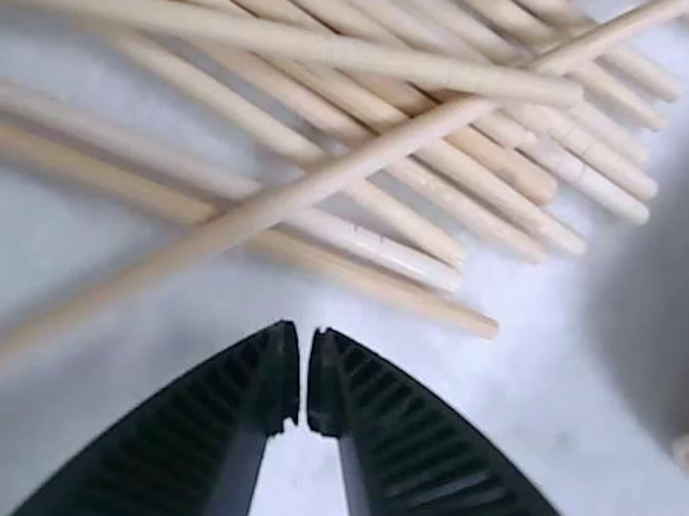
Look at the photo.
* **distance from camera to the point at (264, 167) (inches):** 6.5
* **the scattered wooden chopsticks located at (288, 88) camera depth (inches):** 6.4
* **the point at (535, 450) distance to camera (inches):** 7.9
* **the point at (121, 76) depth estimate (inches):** 6.0
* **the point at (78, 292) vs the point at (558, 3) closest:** point at (78, 292)
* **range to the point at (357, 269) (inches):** 6.8
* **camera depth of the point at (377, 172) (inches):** 6.9
